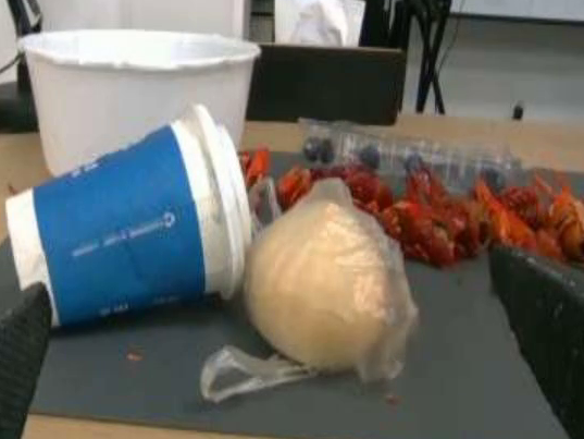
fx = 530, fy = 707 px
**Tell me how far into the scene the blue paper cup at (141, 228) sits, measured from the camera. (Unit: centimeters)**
It's 27.9 cm away.

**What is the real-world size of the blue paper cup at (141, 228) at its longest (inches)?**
4.9 in, roughly.

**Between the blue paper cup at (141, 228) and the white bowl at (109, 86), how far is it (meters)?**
About 0.165 m apart.

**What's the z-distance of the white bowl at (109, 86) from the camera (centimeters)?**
41.4 cm from the camera.

